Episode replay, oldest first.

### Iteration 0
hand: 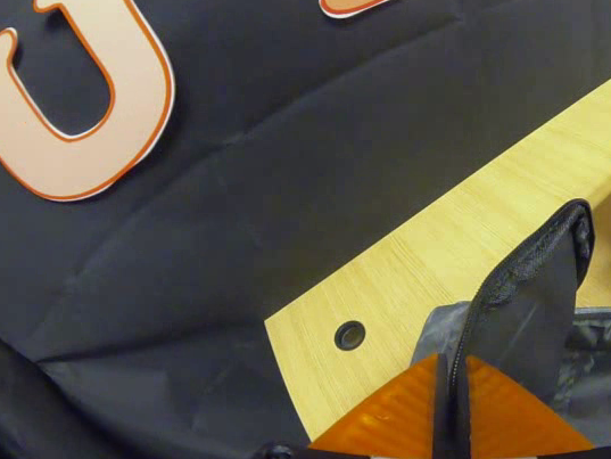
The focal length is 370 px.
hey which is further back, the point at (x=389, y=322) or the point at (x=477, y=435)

the point at (x=389, y=322)

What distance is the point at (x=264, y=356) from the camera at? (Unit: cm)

76.7 cm

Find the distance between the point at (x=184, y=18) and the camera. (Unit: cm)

34.1 cm

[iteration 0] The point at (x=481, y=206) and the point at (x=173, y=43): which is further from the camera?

the point at (x=481, y=206)

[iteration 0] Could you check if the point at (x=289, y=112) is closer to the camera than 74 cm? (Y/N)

Y


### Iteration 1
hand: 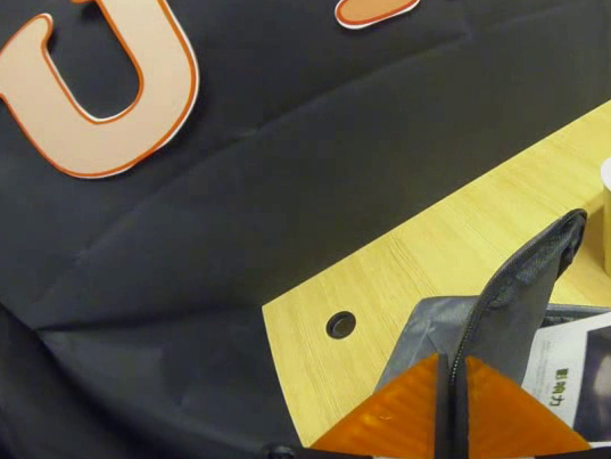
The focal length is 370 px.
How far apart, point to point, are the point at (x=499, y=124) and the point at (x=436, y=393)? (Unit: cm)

66.8 cm

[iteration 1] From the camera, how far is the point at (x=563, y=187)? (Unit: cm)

55.0 cm

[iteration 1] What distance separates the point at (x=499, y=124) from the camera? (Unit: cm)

60.4 cm

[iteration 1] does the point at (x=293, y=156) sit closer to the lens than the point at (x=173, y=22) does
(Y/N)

N

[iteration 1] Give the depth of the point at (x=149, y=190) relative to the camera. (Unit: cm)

53.0 cm

